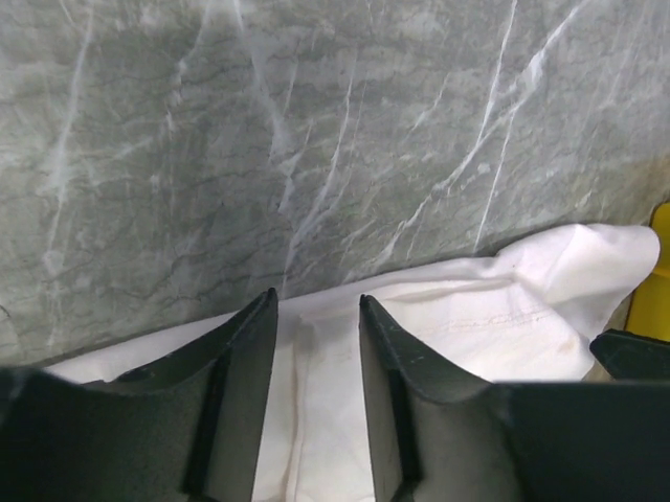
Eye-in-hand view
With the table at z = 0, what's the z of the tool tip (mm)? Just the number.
19
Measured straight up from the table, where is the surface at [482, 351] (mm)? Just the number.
23
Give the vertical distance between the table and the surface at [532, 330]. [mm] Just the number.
30
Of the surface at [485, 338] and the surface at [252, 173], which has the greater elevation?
surface at [485, 338]
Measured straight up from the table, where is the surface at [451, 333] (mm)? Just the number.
20
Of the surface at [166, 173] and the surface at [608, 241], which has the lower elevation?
surface at [166, 173]
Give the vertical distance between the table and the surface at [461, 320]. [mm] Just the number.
21
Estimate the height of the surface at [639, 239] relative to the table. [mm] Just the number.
30
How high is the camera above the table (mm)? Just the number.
136
